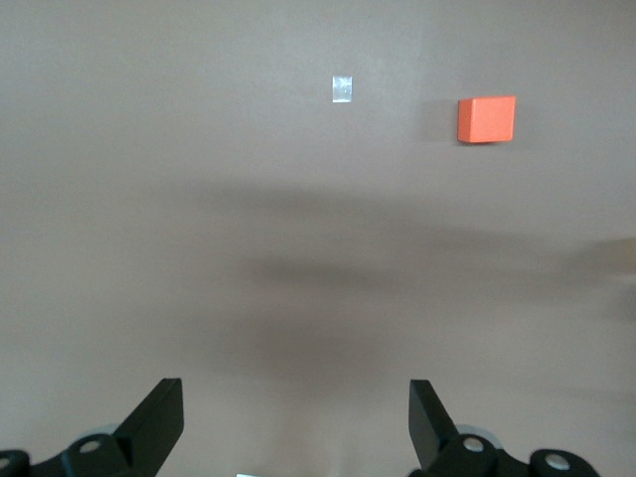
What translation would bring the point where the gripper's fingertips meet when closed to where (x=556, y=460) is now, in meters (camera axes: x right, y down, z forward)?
(0.069, -0.008, -0.069)

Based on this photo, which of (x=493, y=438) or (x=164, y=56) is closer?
(x=164, y=56)

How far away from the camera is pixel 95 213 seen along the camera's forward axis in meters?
0.533

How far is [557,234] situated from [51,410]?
2.748 feet

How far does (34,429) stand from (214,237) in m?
0.485

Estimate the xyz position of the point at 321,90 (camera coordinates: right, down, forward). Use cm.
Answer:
(0.0, -18.9, 47.8)

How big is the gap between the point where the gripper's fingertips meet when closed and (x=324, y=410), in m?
0.506

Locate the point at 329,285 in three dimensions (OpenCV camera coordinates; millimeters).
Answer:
(12, 62, 556)

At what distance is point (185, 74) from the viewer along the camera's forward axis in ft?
1.559

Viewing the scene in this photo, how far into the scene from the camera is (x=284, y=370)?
601 millimetres

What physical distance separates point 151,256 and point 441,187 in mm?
415

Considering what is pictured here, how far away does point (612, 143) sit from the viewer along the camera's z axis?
1.599ft

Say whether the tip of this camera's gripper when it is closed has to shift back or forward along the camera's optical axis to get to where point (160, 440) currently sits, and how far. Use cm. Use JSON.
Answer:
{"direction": "back", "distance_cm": 3.5}

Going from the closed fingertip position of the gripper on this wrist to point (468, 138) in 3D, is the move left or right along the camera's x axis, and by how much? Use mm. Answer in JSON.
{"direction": "right", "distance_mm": 185}

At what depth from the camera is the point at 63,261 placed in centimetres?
55.6

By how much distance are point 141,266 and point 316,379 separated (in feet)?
1.030

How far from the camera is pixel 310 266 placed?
1.798ft

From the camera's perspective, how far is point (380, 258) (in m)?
0.541

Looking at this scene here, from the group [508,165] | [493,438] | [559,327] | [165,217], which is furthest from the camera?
[493,438]

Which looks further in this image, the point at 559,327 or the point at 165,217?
the point at 559,327

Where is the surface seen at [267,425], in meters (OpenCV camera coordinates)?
(-0.088, 0.304, 0.636)

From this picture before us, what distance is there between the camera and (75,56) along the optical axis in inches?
18.58

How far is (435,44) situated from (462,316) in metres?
0.369

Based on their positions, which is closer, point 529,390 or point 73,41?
point 73,41

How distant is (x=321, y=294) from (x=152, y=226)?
0.257 metres

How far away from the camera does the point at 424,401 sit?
0.130 m

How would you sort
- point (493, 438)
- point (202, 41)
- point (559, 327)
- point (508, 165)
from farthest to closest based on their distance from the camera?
point (493, 438) > point (559, 327) > point (508, 165) > point (202, 41)
